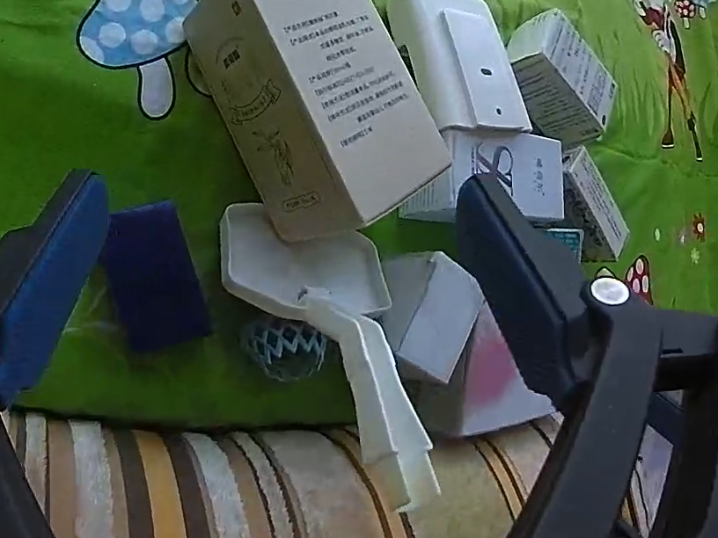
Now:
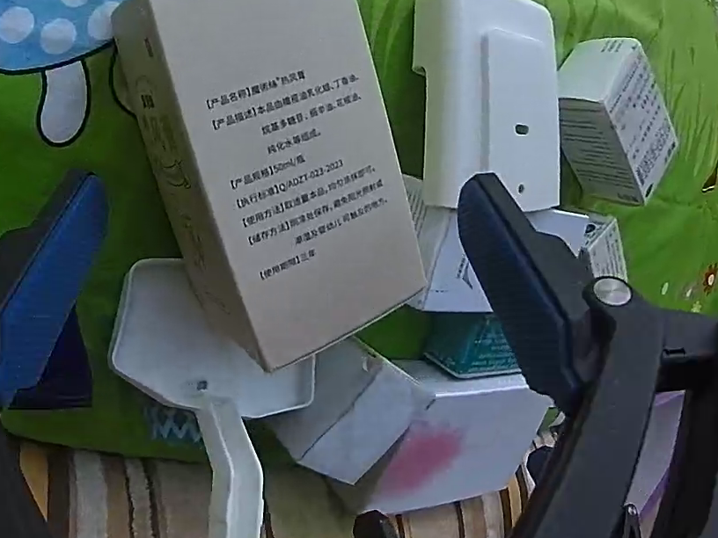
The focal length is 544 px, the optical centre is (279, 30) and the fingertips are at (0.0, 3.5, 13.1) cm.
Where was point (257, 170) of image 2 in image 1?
[324, 71]
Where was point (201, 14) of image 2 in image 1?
out of view
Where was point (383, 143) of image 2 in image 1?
[395, 59]
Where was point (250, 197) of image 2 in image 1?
[323, 88]
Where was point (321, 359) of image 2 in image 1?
[386, 265]
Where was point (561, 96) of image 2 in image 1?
[511, 62]
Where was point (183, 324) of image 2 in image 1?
[275, 254]
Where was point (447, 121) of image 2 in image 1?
[430, 73]
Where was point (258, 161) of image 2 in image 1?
[323, 65]
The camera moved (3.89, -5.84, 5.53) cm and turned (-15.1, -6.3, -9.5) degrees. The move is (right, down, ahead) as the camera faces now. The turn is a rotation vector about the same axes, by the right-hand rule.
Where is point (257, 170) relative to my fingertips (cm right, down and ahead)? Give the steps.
Same point in image 1: (324, 71)
Lens distortion: small
Corrected for the turn = (324, 71) rotated by (15.1, 6.3, 9.5) degrees = (391, -61)
Parallax in y = -61 - 170 = -231 px
Pixels from centre = -61 - 30 = -91 px
Depth = (focal length * move down - pixels from centre * move ahead) / parallax = (544 * (-5.84) - (-91) * 5.53) / (-231) = (-3176.96 - (-503.23)) / (-231) = -2673.73 / (-231) = 11.6 cm
Right of the camera = (x - centre x) * depth / focal length = (257 - 279) * 11.6 / 544 = -0.5 cm
Down from the camera = (y - centre y) * depth / focal length = (170 - 30) * 11.6 / 544 = 3.0 cm
Offset = (right, down, depth) - fingertips = (-0.5, 3.0, 11.6) - (0.0, 3.5, 13.1) = (-0.5, -0.5, -1.5) cm
Would closing now pinch that exact spot? yes
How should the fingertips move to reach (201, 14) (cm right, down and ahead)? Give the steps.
Same point in image 1: out of view, so can't triangulate
Depth: about 11.3 cm
Right of the camera = (x - centre x) * depth / focal length = (201 - 279) * 11.3 / 544 = -1.6 cm
Down from the camera = (y - centre y) * depth / focal length = (14 - 30) * 11.3 / 544 = -0.3 cm
Offset = (right, down, depth) - fingertips = (-1.6, -0.3, 11.3) - (0.0, 3.5, 13.1) = (-1.6, -3.8, -1.8) cm
Would closing now pinch that exact spot? no
